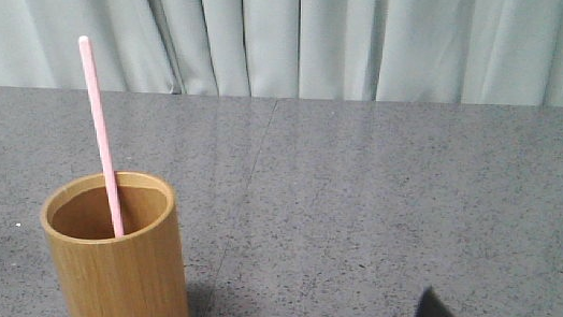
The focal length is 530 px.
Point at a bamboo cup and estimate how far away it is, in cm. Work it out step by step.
Position in the image: (121, 281)
Edge pixels: (62, 288), (183, 274)
Size in pixels = sqrt((183 - 62)^2 + (288 - 274)^2) = 122 px
Physical size: about 7.7 cm
Depth = focal length * physical size / size in pixels = 530 * 7.7 / 122 = 33.5 cm
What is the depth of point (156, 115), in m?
0.745
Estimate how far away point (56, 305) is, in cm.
44.2
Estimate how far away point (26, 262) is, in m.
0.491
